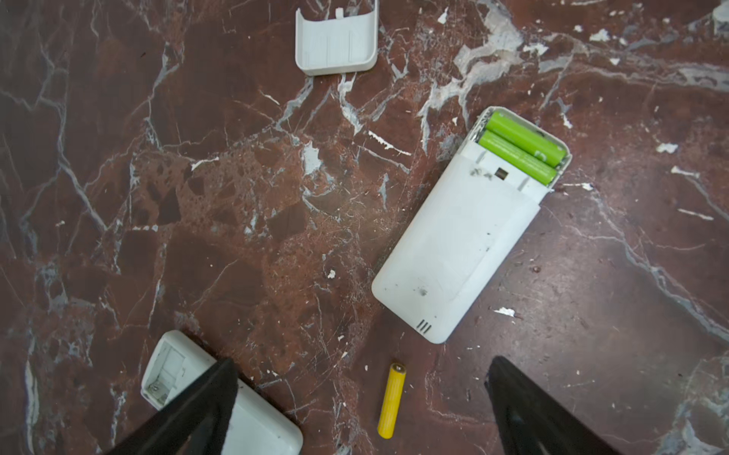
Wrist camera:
Which word, left or right, makes 'the white remote control is not to the ___ of the gripper' false from the camera's view?
(a) left (b) right
b
Scanning the photo bottom row first and moving up, which gets encountered earlier, the white remote control or the loose yellow battery at pixel (x=391, y=400)?
(a) the white remote control (b) the loose yellow battery
b
